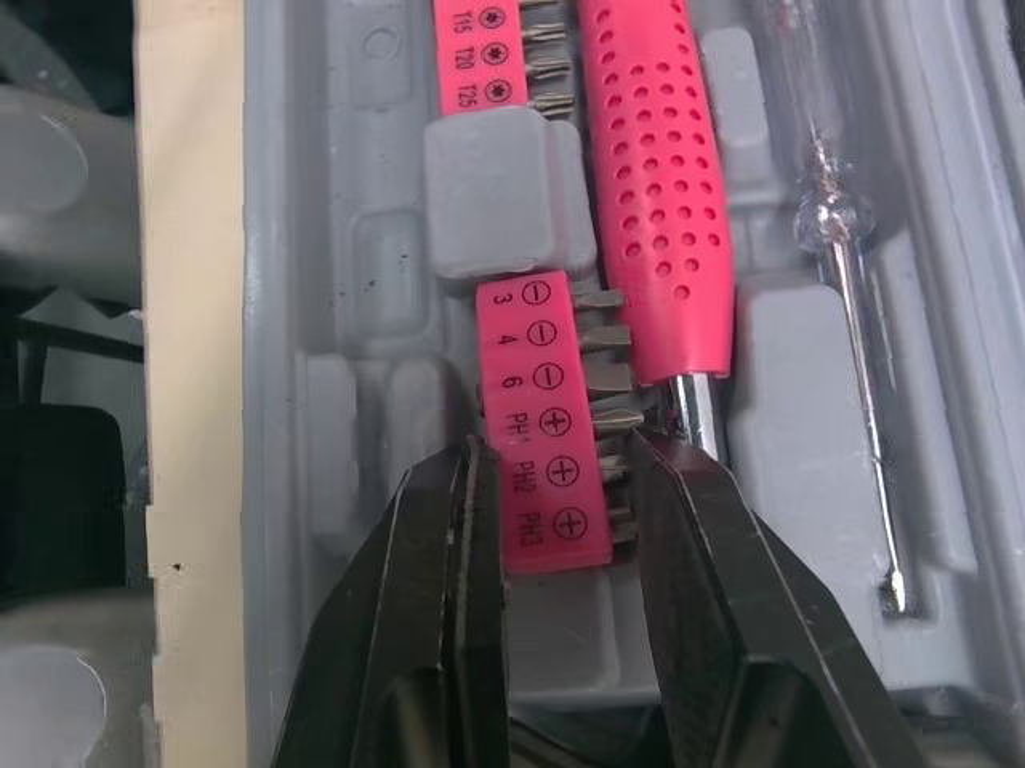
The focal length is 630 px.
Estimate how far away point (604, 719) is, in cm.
9.9
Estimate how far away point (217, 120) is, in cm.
13.1
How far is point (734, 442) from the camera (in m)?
0.101
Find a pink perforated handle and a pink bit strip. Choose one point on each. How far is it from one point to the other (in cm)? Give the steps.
Pink perforated handle: at (655, 208), depth ≈ 10.3 cm
Pink bit strip: at (535, 386), depth ≈ 9.7 cm
Offset in the image plane ≈ 3.5 cm
Depth offset = 10.3 − 9.7 = 0.6 cm
Distance = √(offset in the image plane² + depth offset²) = √(3.5² + 0.6²) = 3.6 cm
